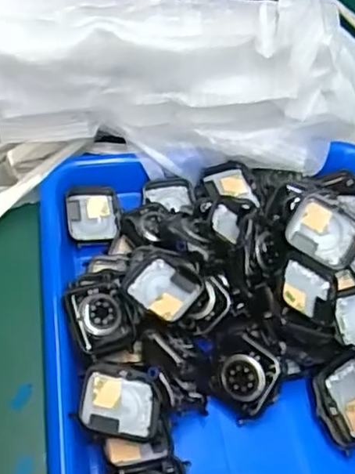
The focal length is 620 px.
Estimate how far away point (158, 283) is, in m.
0.36
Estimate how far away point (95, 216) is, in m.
0.42
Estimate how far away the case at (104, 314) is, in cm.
35.7
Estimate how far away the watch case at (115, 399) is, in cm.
33.0
